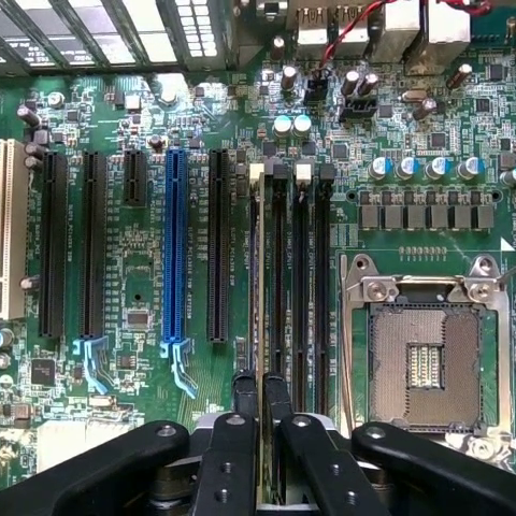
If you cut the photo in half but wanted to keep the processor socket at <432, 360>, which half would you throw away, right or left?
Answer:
left
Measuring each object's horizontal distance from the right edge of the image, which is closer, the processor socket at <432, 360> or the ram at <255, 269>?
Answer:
the processor socket
